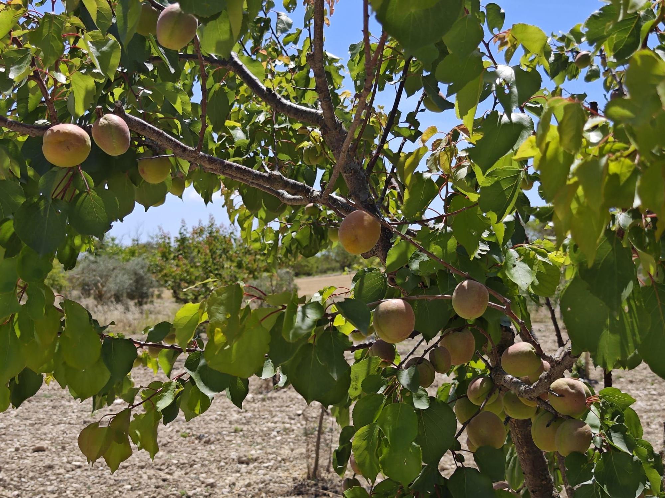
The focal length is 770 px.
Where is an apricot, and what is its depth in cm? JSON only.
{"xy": [66, 145], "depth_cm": 70.0}
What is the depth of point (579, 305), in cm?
57.4
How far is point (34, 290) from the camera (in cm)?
68.8
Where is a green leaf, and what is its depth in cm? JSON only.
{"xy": [79, 337], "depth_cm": 71.6}
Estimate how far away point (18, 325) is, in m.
0.691
